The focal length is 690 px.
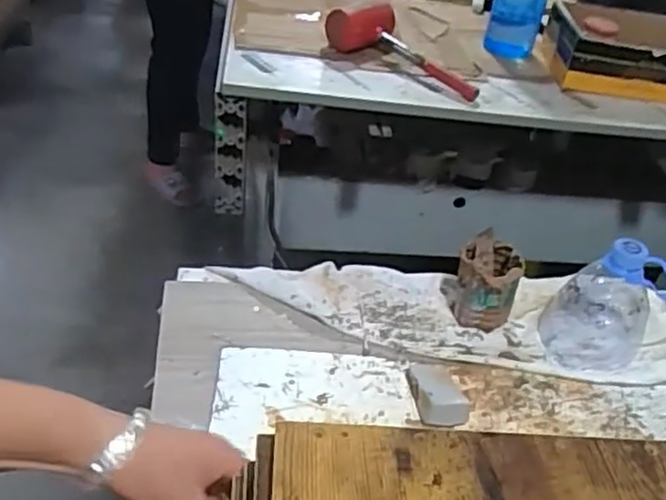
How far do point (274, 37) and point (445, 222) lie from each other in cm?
65.1

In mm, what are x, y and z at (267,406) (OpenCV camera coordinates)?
(-57, 139, 601)

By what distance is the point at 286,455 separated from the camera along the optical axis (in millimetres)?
405

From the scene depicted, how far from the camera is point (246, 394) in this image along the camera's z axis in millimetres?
606

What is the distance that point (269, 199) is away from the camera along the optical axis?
1477mm

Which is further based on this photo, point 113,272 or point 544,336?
point 113,272

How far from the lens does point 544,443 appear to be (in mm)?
434

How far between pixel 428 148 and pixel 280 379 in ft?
3.770

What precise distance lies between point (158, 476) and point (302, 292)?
1.031 feet

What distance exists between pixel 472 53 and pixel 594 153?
390 millimetres

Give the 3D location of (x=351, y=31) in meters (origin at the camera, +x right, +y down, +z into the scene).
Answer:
(0.039, -0.407, 1.368)

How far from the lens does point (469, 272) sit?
2.231ft

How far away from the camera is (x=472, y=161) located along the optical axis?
1.671 metres

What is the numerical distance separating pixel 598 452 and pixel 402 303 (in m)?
0.325

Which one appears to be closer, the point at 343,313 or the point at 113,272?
the point at 343,313

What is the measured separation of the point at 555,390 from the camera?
649mm

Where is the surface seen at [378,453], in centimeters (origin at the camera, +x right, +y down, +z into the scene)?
(2.9, 12.6, 41.3)

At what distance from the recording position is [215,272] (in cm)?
75.5

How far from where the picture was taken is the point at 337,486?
1.281 feet

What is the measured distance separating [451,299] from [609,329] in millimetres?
171
